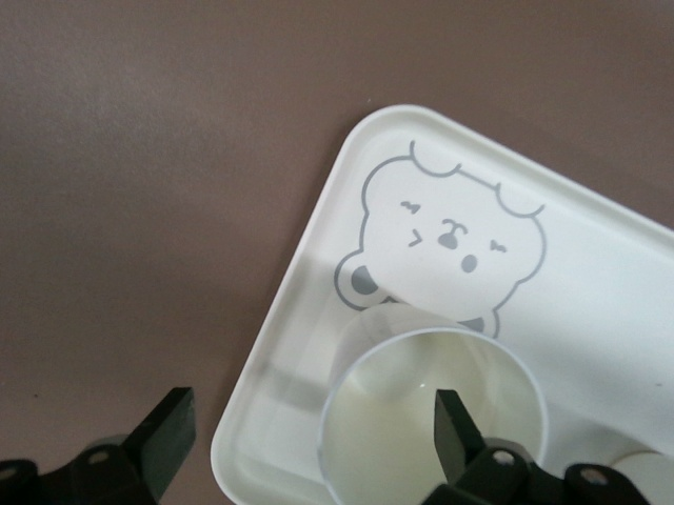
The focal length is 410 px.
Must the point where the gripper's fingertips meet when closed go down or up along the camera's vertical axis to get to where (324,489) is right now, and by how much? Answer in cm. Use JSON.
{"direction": "down", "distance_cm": 6.4}

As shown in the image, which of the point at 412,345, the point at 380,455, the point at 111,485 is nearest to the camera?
the point at 111,485

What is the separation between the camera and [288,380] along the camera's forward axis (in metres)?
0.213

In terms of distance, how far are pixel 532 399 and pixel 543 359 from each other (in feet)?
0.142

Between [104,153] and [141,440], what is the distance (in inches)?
5.75

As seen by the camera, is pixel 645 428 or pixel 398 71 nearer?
pixel 398 71

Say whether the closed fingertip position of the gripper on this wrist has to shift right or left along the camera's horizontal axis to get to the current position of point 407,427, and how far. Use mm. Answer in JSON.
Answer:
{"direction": "right", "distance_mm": 44}

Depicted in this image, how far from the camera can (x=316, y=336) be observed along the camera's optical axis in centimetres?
21.2

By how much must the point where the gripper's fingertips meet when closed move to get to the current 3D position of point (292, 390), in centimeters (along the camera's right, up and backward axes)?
(-1.5, -0.8, -4.9)

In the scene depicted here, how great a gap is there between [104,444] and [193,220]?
11.7cm

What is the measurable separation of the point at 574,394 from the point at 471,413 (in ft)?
0.228

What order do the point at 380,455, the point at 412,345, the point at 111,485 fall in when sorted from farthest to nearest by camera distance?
the point at 412,345 → the point at 380,455 → the point at 111,485

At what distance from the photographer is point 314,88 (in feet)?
0.667

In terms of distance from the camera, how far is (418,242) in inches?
8.29

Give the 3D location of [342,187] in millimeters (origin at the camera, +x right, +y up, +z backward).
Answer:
(1, 35, -204)

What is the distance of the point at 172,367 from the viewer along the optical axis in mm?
212

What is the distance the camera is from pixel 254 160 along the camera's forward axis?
8.06 inches

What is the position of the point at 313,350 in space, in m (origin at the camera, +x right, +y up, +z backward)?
(-0.014, -0.049, -0.212)

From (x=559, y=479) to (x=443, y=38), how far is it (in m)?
0.196

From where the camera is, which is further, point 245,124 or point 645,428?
point 645,428

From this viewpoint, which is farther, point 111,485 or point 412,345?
point 412,345

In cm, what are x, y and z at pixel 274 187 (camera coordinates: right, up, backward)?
(-3.3, 3.5, -20.7)

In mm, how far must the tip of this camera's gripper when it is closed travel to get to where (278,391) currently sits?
54

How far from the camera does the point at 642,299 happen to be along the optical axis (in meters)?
0.221

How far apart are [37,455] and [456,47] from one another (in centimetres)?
30.2

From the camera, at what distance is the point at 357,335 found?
0.644 feet

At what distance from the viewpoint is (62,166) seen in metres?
0.200
